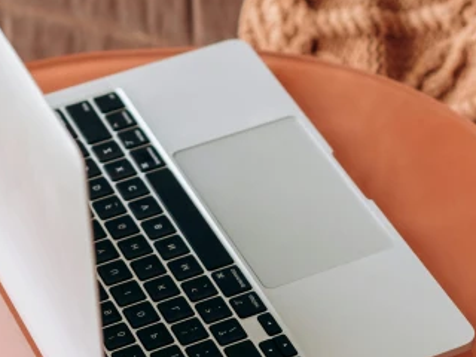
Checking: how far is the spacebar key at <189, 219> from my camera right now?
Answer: 108.0 cm
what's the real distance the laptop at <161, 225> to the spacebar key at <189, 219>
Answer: 1.6 cm
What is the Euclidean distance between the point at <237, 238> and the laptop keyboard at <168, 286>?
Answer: 5.1 cm
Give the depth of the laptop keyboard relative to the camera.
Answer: 104.0 cm
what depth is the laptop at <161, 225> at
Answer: 107.5 cm
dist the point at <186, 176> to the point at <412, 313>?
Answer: 15.6 cm
